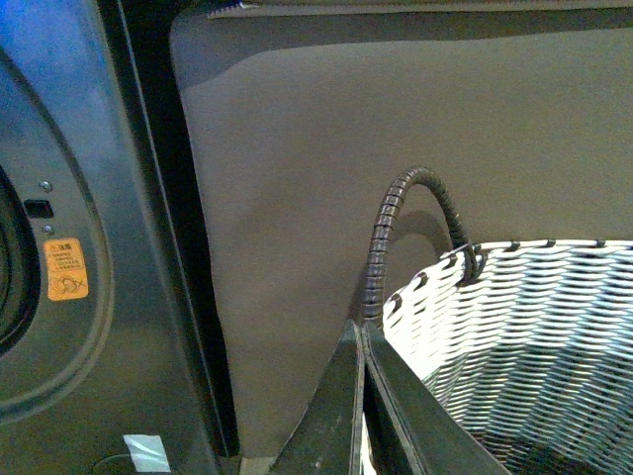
What distance separates the spot at [594, 201] from the camera, in cm? 31.5
How far into the scene is the spot at [338, 352], counting from the camera, in cm? 8.7
distance from the white woven basket @ [533, 327] to the spot at [246, 217], in cm? 28.7
